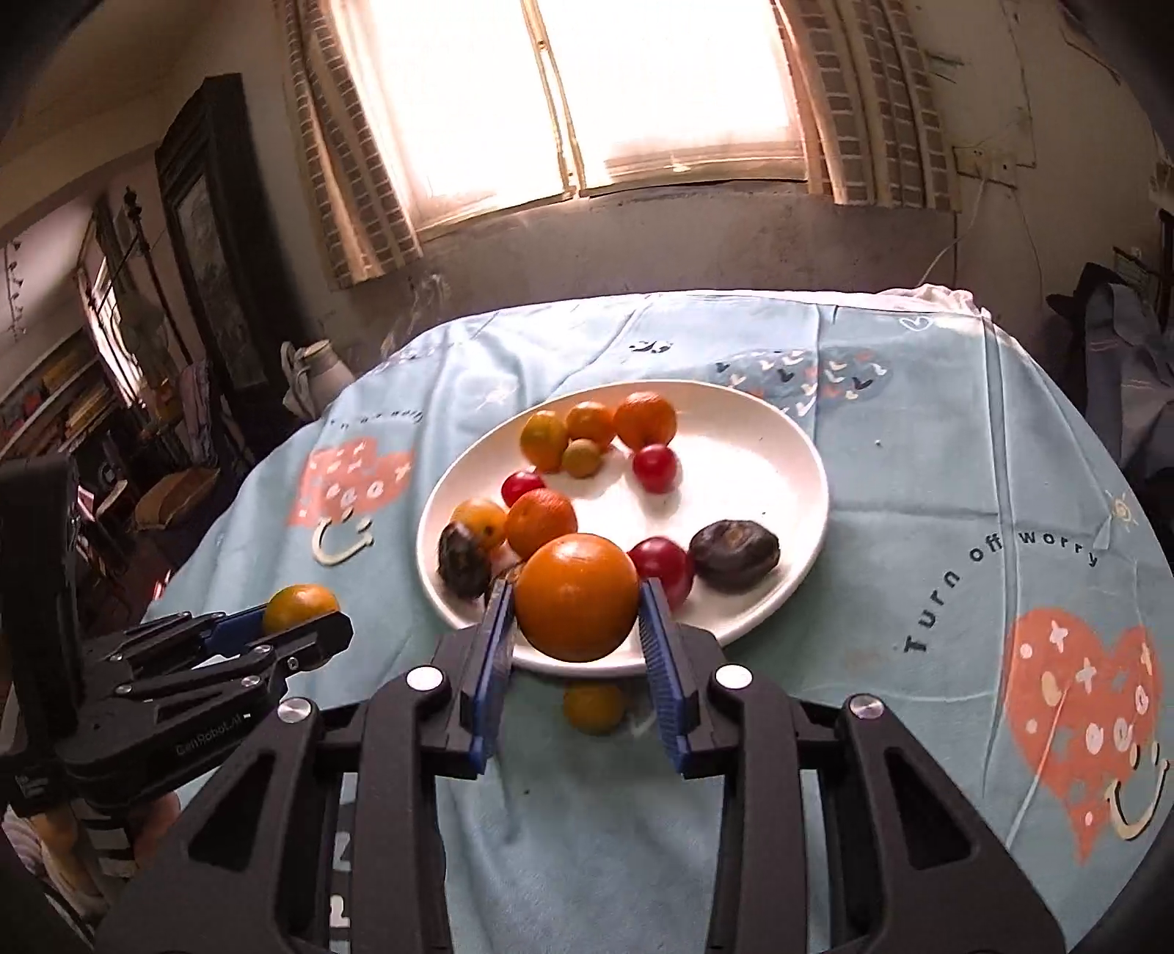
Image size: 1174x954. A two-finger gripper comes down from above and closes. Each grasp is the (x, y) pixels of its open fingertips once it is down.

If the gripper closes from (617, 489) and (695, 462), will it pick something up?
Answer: Yes

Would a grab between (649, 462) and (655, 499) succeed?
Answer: Yes

